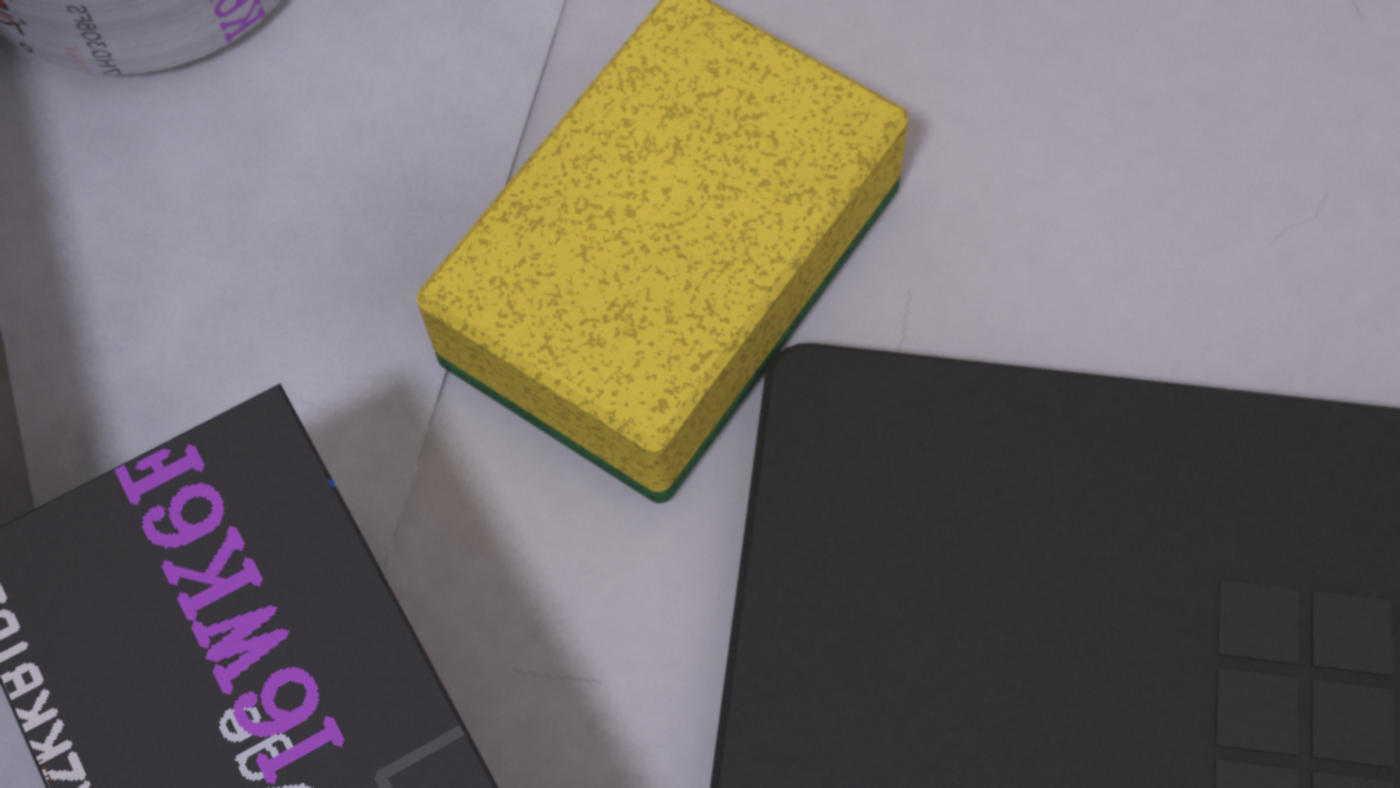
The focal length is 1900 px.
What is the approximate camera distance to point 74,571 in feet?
1.120

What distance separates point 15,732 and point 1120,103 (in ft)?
0.950

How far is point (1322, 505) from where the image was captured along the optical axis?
0.404 m

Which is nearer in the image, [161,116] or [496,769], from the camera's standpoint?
[496,769]

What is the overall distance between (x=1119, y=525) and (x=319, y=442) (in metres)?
0.176

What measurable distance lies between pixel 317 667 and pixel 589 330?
0.100 m

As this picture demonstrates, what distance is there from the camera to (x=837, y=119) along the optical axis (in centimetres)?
41.9

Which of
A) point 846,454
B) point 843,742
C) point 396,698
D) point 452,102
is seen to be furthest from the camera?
point 452,102

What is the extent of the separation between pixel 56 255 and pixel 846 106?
0.188 metres

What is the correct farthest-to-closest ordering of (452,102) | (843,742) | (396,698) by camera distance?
(452,102)
(843,742)
(396,698)

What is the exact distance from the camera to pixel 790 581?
0.400 m

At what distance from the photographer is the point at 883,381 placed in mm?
418

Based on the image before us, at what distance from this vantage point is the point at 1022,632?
394 mm

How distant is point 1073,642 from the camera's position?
0.393 metres

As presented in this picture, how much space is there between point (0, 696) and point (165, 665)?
3.54 inches

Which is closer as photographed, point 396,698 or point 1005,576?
point 396,698

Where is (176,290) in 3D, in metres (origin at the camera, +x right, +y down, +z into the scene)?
(-0.122, -0.024, 0.442)

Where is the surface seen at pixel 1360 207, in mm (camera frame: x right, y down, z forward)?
(155, -44, 447)

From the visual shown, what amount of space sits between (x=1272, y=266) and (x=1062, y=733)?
12.7 centimetres

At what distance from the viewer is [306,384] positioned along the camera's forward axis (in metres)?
0.432

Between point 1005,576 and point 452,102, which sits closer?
point 1005,576

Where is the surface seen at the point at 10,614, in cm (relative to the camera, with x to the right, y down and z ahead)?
(-12.2, 3.9, 33.8)

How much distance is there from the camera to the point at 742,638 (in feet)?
1.296
